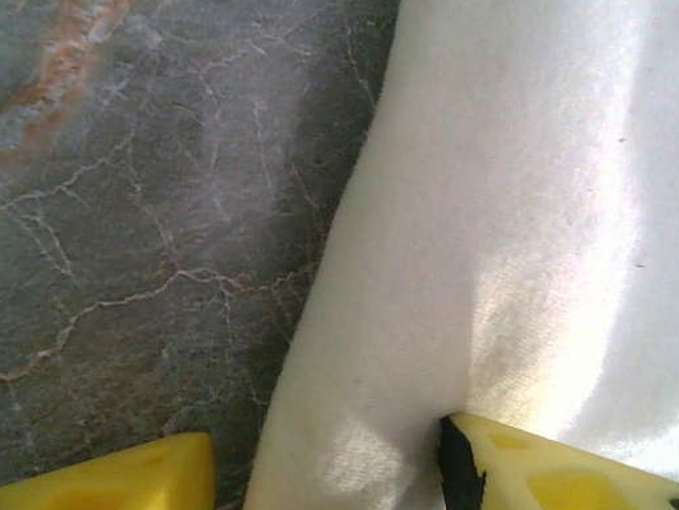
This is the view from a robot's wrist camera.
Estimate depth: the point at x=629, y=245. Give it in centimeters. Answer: About 11.8 cm.
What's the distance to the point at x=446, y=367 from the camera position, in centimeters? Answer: About 9.9 cm.
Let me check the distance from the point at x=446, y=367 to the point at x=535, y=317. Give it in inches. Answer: About 0.9 in.
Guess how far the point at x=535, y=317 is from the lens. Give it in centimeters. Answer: About 10.6 cm.
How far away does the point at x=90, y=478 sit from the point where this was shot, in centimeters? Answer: About 7.1 cm.
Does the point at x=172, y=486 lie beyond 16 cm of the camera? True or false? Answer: False.
